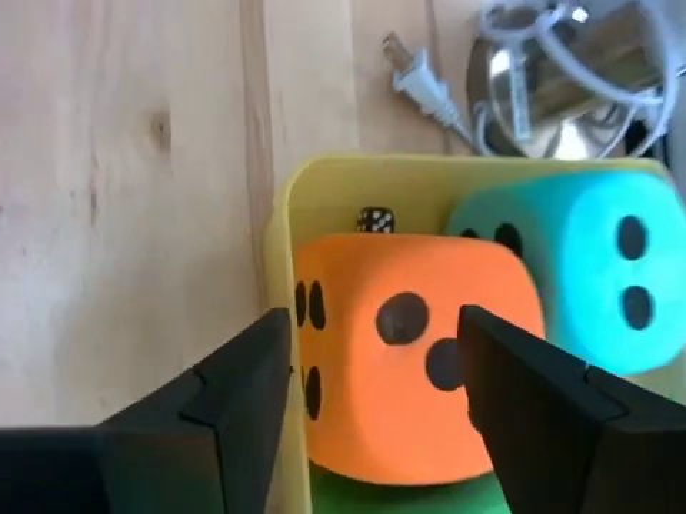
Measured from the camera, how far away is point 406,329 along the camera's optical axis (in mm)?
148

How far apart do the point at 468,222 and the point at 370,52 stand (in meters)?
0.102

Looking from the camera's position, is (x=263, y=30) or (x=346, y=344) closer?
(x=346, y=344)

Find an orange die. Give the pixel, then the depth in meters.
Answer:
(400, 359), 0.146 meters

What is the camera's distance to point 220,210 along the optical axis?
0.679 feet

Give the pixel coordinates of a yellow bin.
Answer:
(316, 177)

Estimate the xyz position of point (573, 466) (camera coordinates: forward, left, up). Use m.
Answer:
(0.064, -0.032, -0.029)

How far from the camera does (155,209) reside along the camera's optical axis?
19.7cm

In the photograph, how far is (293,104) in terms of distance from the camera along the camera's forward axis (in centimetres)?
22.1

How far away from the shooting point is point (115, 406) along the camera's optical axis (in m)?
0.189

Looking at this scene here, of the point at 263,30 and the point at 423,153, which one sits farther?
the point at 423,153

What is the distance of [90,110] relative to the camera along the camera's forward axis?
0.189 meters

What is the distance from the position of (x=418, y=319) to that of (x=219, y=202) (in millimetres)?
108

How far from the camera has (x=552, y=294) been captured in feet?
0.580

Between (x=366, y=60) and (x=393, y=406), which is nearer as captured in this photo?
(x=393, y=406)

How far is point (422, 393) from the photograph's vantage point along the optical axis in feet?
0.484

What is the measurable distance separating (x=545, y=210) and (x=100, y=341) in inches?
7.30

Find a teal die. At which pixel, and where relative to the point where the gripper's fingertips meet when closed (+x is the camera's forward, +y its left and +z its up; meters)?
[586, 271], offset (0.064, -0.081, 0.013)

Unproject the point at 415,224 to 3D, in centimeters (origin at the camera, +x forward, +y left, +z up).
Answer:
(21.6, -3.3, 1.5)

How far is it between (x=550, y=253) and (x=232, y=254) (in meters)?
0.132
